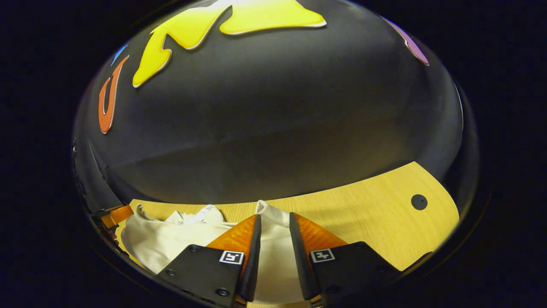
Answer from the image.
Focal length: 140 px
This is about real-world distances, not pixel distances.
distance between the spot at pixel (x=180, y=111) and the spot at pixel (x=339, y=181): 35.2 centimetres
the spot at pixel (x=368, y=97) depth value: 16.5 centimetres
farther of the spot at pixel (x=339, y=181) and the spot at pixel (x=283, y=148): the spot at pixel (x=339, y=181)
